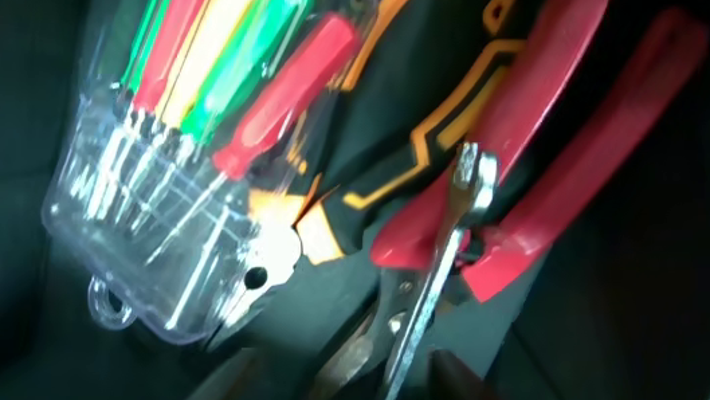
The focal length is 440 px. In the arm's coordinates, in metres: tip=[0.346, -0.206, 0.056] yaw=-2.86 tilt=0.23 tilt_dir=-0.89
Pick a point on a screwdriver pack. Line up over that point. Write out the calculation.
Screwdriver pack: at (224, 47)
Where the gripper would land: (363, 262)
Offset right in the image ≈ -0.036 m
Offset up in the image ≈ 0.071 m
Image right, in the arm's axes = (cos(yaw), sin(yaw)) = (cos(-2.86), sin(-2.86)) = (-0.961, -0.278)
Image up, in the arm's axes = (-sin(yaw), cos(yaw)) = (0.278, -0.961)
Move = offset right × image right + offset up × image up = -0.036 × (-0.961, -0.278) + 0.071 × (0.278, -0.961) = (0.054, -0.058) m
Target = tip + move = (0.346, -0.206) + (0.054, -0.058) = (0.400, -0.264) m
Length of the move = √(0.054² + (-0.058)²) = 0.079 m
Lined up already (within 0.02 m)? 0.079 ≥ 0.02, so no
